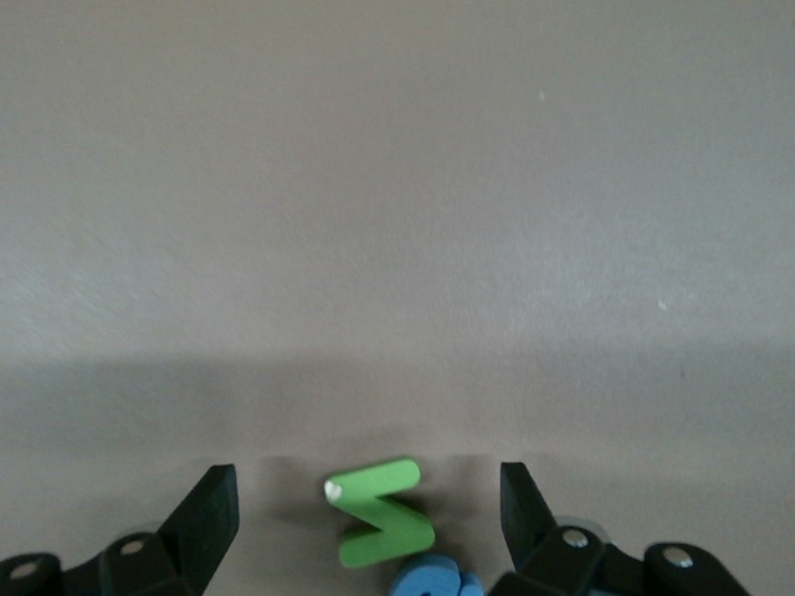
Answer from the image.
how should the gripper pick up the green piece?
close the jaws gently on its opposite sides so it doesn't slip or get squashed.

What's the range from the camera to the small green zigzag letter at [379, 513] in inches? Leave out the unit.
6.2

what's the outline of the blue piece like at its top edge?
rounded and curvy

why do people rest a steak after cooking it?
to keep it juicy

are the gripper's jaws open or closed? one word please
open

